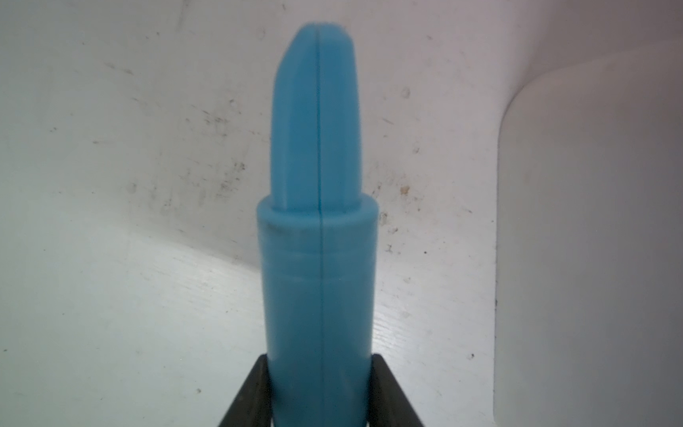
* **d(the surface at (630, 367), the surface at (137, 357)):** 189 mm
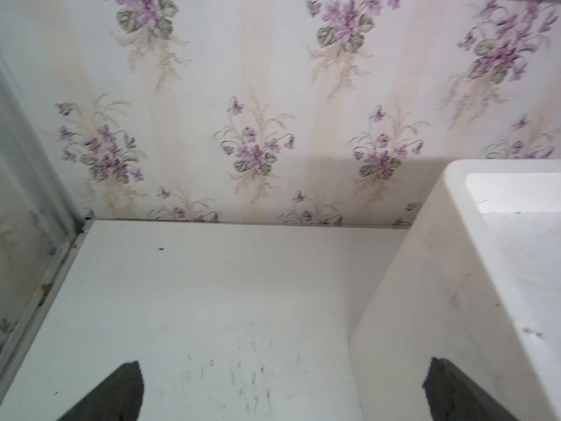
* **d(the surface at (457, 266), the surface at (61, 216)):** 573 mm
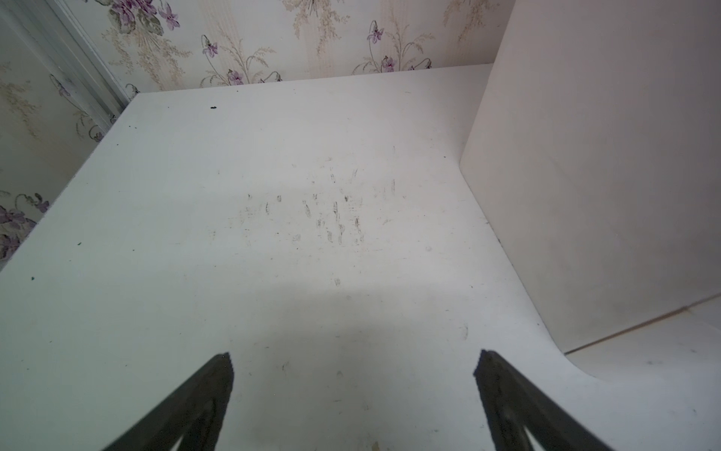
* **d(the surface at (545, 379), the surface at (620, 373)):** 36 mm
